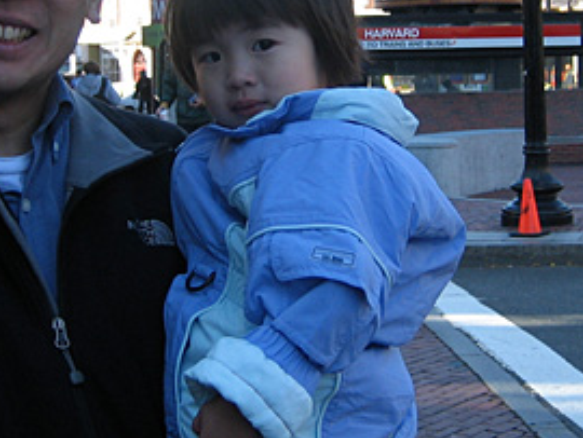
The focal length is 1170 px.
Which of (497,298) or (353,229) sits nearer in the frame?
(353,229)

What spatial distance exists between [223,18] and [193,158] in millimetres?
308

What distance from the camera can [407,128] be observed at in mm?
2081

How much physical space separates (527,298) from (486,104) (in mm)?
11117

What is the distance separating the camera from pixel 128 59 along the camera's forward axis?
65.7 m

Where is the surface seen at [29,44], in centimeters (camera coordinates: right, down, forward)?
(-42, -28, 185)

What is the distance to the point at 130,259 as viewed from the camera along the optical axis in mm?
1853

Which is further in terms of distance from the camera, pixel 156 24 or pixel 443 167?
pixel 156 24

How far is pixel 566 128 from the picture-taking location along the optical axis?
2091cm

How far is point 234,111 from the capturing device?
2180mm

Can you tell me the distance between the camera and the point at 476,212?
1487 cm

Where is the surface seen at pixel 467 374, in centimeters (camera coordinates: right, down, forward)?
(112, 98, 760)

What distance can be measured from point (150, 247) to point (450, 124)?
61.8ft

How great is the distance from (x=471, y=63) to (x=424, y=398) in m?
15.8

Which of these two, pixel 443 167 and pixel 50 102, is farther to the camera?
pixel 443 167

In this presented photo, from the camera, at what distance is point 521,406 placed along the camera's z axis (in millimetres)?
6716

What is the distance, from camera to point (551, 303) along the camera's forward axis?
9.85 m

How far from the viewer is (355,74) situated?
228cm

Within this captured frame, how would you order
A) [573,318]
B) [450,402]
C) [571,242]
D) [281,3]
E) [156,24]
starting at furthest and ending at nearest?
[156,24] → [571,242] → [573,318] → [450,402] → [281,3]

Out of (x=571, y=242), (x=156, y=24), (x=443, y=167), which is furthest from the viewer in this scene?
(x=156, y=24)

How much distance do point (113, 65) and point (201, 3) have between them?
6551 centimetres

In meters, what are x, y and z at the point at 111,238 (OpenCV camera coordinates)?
(-0.28, 0.03, 1.84)

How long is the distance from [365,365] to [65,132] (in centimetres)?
62
